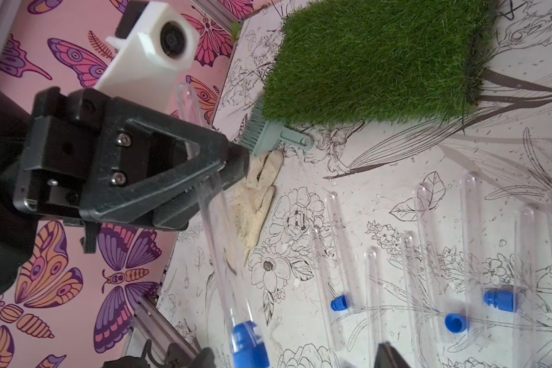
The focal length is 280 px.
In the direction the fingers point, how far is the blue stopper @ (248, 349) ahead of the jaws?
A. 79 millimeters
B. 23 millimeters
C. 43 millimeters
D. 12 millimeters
B
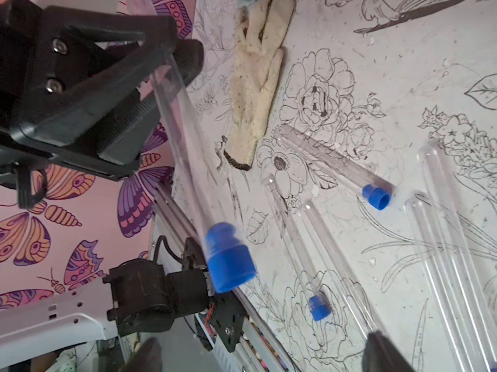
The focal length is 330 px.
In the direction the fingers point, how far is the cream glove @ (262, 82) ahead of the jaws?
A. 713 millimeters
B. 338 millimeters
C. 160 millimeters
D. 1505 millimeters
B
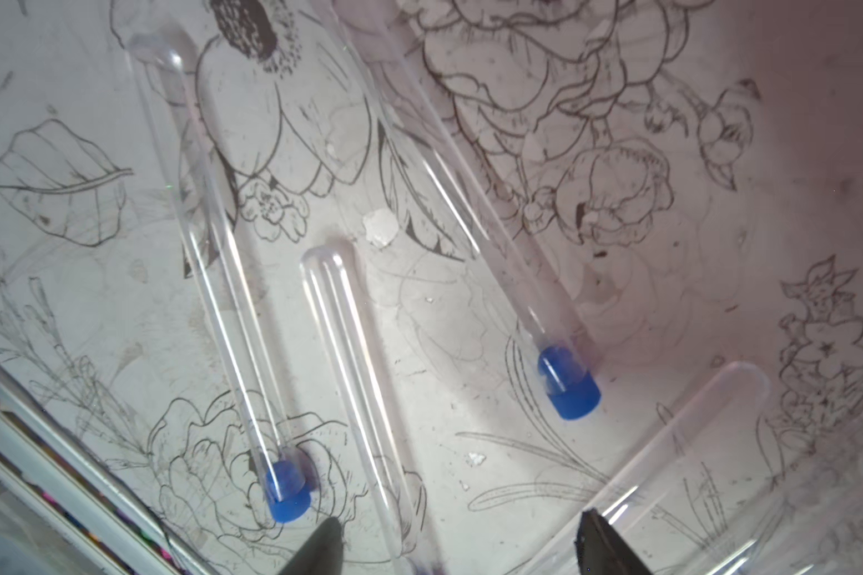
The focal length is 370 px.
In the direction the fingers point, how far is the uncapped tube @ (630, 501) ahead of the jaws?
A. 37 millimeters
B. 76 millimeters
A
